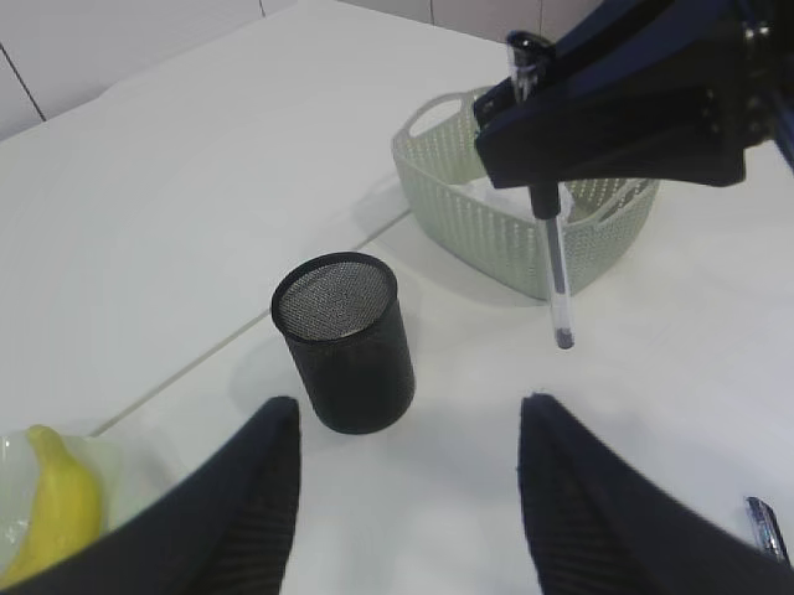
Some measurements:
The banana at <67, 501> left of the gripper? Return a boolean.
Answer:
True
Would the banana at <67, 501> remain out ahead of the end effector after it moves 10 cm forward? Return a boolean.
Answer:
True
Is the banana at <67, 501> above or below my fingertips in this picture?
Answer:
Below
